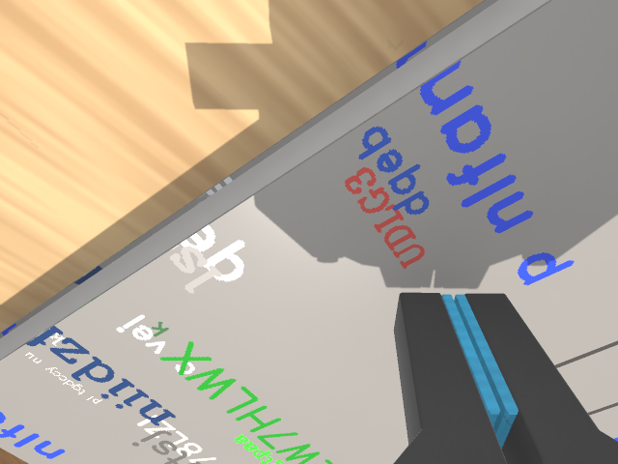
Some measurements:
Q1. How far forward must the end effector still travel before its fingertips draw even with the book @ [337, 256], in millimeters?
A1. 11mm

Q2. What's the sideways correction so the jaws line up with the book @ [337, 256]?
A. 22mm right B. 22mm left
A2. B. 22mm left

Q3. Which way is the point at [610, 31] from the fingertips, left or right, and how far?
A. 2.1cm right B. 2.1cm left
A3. A. 2.1cm right

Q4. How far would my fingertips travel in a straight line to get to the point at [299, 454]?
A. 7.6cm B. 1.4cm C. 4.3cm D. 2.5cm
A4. A. 7.6cm

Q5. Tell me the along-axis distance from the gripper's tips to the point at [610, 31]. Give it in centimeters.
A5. 1.2cm

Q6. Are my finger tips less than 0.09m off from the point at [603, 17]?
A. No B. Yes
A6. B. Yes

